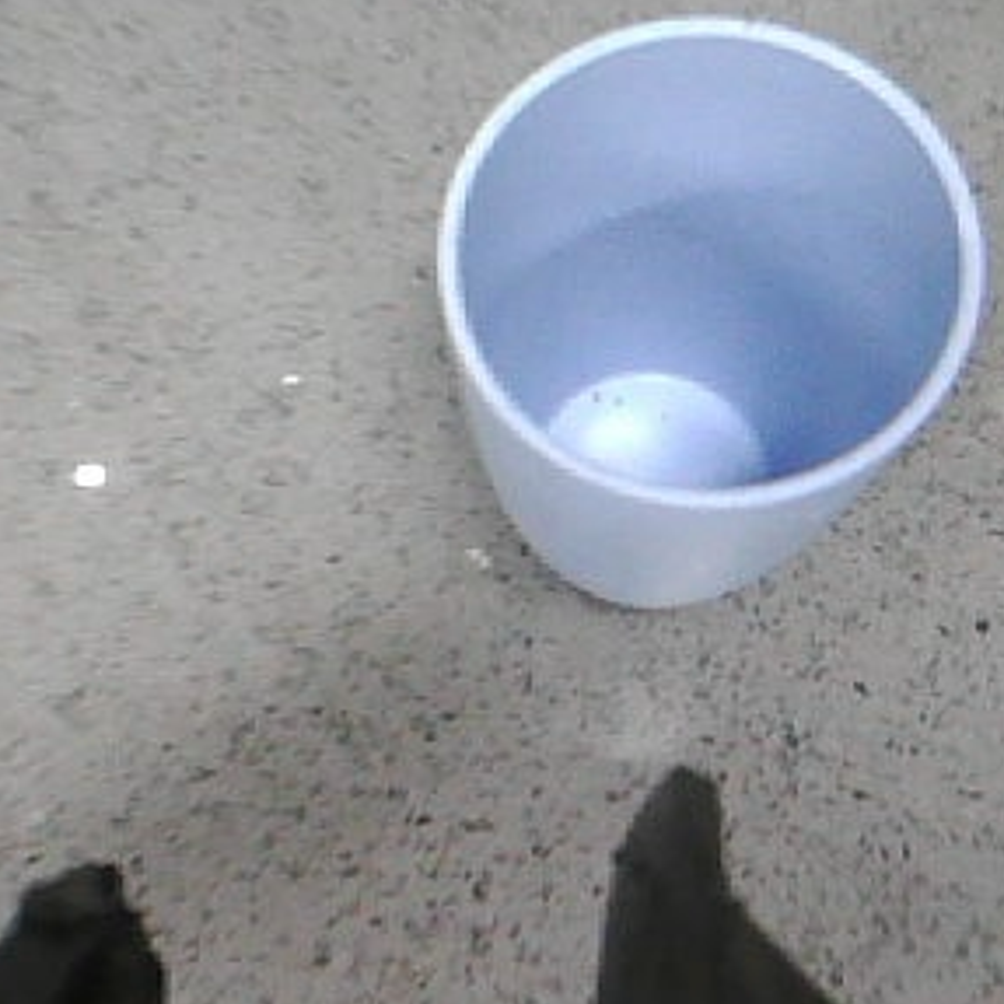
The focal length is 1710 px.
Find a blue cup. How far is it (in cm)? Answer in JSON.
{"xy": [715, 243], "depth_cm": 30.4}
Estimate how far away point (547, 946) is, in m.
0.329
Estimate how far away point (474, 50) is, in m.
0.382
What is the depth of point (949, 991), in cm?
32.2
